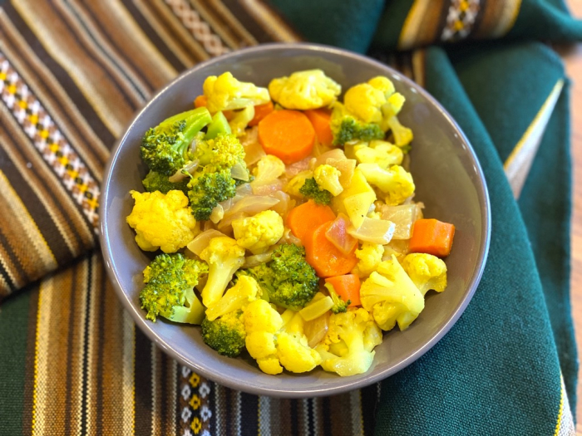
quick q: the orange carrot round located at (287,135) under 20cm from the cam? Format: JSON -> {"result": false}
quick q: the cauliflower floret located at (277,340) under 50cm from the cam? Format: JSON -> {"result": true}
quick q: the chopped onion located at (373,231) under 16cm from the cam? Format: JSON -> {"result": false}
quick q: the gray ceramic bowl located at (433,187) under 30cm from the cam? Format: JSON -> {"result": false}
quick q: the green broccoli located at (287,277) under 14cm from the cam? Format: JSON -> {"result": false}
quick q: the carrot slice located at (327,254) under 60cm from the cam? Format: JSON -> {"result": true}
